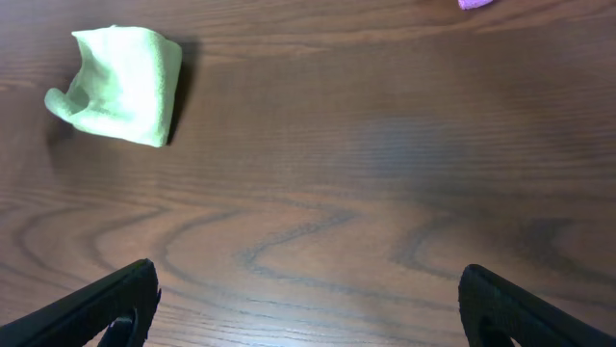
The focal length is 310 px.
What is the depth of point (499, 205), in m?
0.245
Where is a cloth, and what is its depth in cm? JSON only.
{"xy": [116, 102], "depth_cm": 35.8}
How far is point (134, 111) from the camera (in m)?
0.345
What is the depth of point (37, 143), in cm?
41.8
